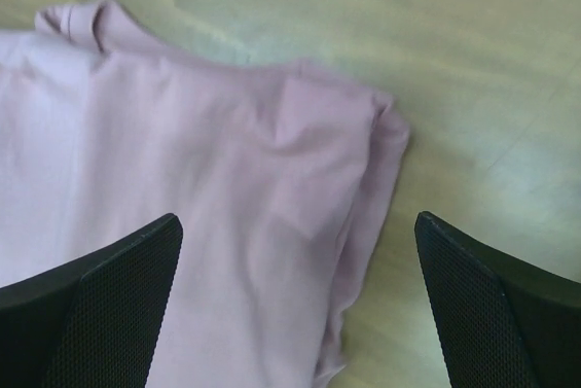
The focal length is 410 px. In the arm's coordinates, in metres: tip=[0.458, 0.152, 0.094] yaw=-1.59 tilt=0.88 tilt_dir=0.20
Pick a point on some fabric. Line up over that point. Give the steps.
Fabric: at (114, 130)
Where the gripper would land: (326, 206)
Error right in the image ≈ -0.105 m
Error up in the image ≈ 0.038 m
Image right, in the arm's axes = (cos(yaw), sin(yaw)) = (cos(-1.59), sin(-1.59)) = (-0.019, -1.000)
Image up, in the arm's axes = (-sin(yaw), cos(yaw)) = (1.000, -0.019)
Move = error right × image right + error up × image up = -0.105 × (-0.019, -1.000) + 0.038 × (1.000, -0.019) = (0.040, 0.104) m
Goal = tip + move = (0.458, 0.152) + (0.040, 0.104) = (0.498, 0.256) m
Length of the move = √(0.040² + 0.104²) = 0.111 m
Lined up already (within 0.02 m)? 0.111 ≥ 0.02, so no
